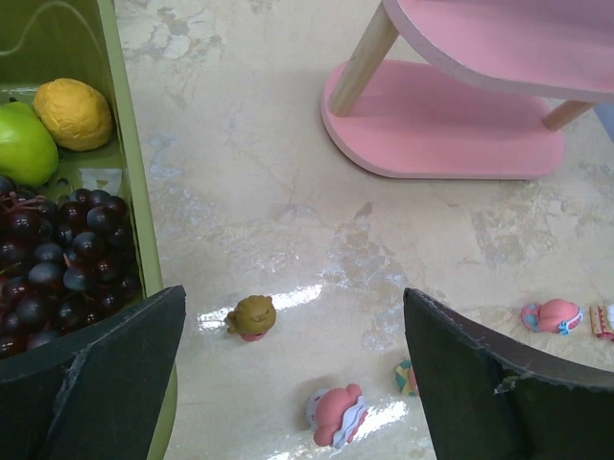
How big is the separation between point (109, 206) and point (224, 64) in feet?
0.861

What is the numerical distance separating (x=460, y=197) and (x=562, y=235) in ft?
0.584

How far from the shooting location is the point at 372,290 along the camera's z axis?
1.378 feet

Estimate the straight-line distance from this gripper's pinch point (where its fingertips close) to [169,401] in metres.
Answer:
0.093

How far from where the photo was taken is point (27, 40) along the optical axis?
317 mm

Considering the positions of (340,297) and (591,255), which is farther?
(591,255)

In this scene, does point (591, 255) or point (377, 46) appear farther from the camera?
point (591, 255)

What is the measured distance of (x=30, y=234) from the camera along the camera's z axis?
0.856 ft

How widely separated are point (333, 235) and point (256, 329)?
0.500 ft

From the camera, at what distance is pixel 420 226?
1.545ft

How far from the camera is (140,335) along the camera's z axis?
10.9 cm

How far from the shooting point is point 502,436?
2.81 inches

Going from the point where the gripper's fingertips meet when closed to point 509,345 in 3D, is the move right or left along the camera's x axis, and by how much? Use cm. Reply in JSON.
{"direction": "right", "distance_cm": 5.5}

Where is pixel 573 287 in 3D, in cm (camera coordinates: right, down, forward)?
(36.2, 7.5, 51.4)

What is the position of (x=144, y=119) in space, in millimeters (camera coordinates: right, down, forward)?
(-186, -125, 409)

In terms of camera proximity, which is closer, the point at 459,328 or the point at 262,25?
the point at 459,328

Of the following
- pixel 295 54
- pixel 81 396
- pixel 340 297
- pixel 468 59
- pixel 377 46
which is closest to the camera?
pixel 81 396

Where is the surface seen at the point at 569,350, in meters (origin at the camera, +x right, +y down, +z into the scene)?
(0.329, 0.151, 0.475)

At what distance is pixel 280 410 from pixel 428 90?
0.447 meters

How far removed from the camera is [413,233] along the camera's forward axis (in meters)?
0.464

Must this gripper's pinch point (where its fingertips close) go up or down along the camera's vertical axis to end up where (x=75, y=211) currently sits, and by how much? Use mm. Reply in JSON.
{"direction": "up", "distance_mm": 42}

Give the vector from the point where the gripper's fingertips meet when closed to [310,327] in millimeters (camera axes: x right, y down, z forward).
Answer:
(5, 73, 237)

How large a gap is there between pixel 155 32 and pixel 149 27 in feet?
0.033

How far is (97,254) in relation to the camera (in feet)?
0.894

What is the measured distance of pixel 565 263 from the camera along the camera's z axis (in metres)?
0.526

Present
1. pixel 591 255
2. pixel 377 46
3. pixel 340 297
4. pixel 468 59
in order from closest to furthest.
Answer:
pixel 468 59
pixel 377 46
pixel 340 297
pixel 591 255

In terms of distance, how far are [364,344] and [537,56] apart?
1.057 ft
